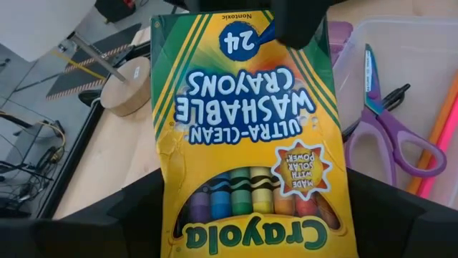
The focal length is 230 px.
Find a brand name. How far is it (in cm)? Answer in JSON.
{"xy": [232, 107], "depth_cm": 8.6}
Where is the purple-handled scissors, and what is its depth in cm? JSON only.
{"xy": [379, 125], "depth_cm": 22.2}
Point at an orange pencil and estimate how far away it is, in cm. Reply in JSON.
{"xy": [425, 158], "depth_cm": 20.6}
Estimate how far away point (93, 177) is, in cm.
42.6
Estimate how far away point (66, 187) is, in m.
0.447
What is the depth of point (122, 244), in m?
0.060
